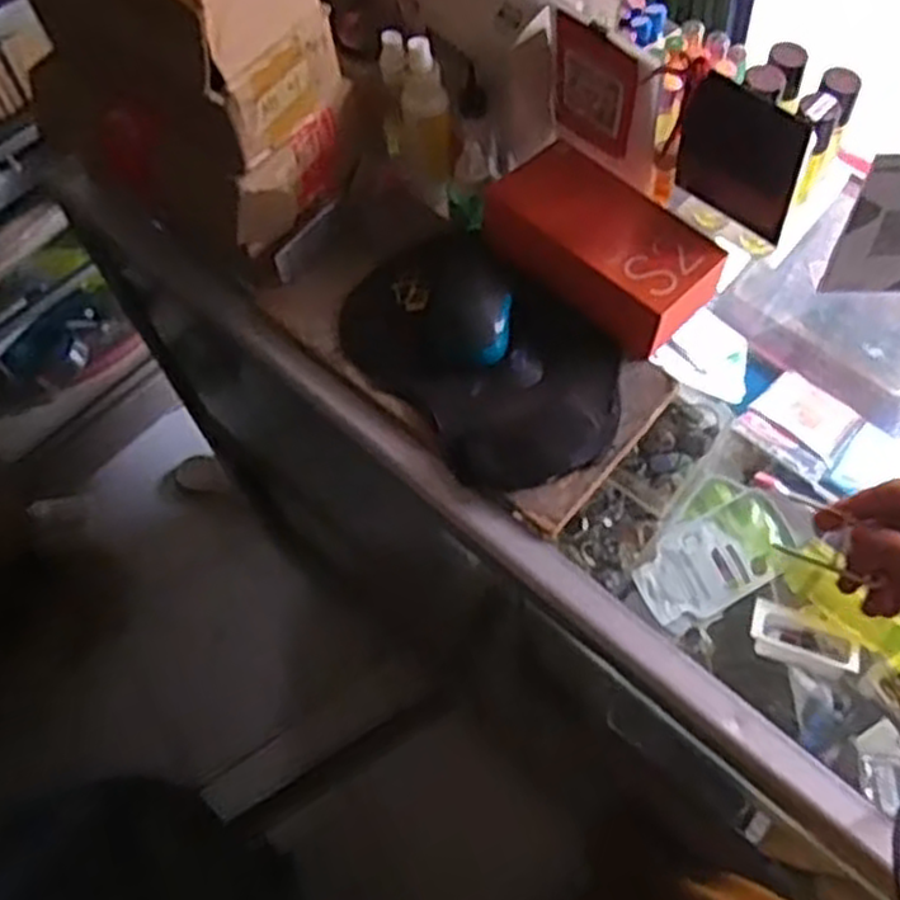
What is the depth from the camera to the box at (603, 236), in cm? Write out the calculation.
Edge pixels: (511, 171), (691, 317)
True size parallel to the image plane ≈ 17.7 cm
Apparent size = sqrt((691 - 511)^2 + (317 - 171)^2) = 232 px
Focal length ≈ 930 px
Distance from the camera = focal length * true size / apparent size = 930 * 17.7 / 232 = 71.0 cm
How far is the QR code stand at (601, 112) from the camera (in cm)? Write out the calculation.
Edge pixels: (559, 7), (650, 195)
True size parallel to the image plane ≈ 15.6 cm
Apparent size = sqrt((650 - 559)^2 + (195 - 7)^2) = 209 px
Distance from the camera = focal length * true size / apparent size = 930 * 15.6 / 209 = 69.4 cm
